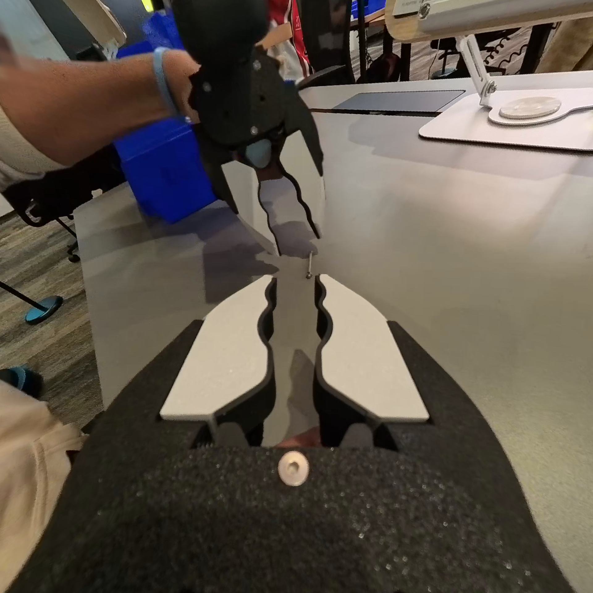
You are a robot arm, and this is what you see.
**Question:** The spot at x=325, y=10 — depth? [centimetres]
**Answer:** 117 cm.

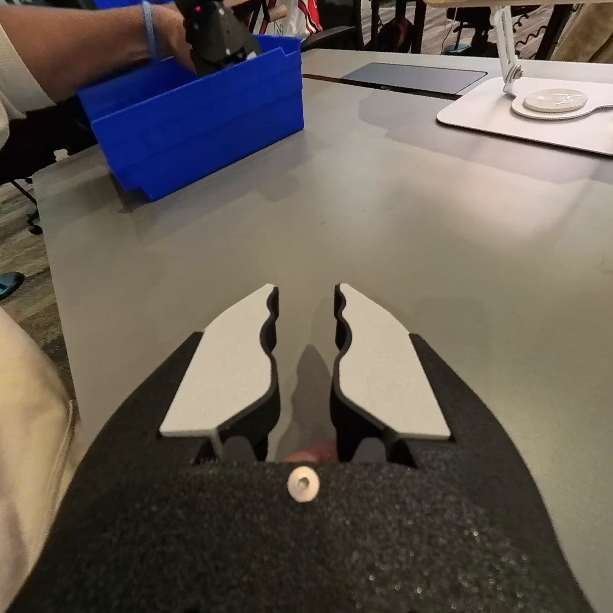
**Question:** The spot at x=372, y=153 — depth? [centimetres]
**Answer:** 34 cm.

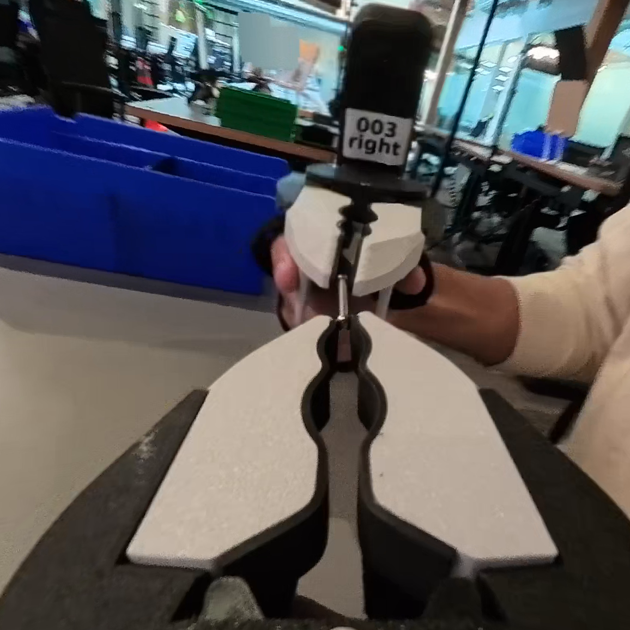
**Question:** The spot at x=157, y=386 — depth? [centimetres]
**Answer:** 30 cm.

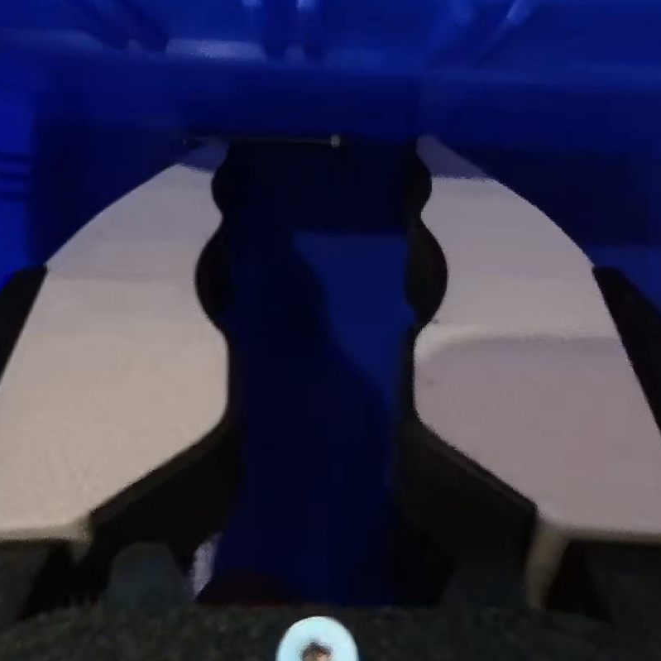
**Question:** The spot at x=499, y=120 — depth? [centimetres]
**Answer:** 12 cm.

